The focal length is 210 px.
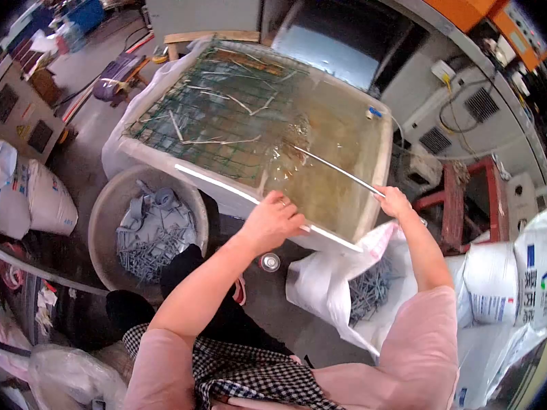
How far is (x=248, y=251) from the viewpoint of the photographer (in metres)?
0.35

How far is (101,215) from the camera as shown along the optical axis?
682 millimetres

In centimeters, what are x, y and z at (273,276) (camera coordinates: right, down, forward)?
(0.0, 29.9, 84.3)

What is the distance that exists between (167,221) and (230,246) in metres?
0.63

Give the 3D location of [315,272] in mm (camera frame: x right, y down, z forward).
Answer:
(133, 213, 638)

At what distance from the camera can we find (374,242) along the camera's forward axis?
0.51 m

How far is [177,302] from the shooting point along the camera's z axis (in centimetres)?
28.2

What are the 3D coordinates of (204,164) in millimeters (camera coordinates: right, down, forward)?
(-239, -144, 699)

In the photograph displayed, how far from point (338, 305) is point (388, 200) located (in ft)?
0.94

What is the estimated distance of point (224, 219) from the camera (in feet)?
2.89

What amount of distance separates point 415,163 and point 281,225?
3.178 feet

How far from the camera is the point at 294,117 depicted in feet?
2.77

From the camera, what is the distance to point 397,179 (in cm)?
105.9

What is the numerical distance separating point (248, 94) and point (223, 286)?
801 mm

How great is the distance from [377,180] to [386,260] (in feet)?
1.02

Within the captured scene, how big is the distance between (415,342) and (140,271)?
96.7cm

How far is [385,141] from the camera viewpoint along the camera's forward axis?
32.95 inches

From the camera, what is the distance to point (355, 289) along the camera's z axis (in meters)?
0.61
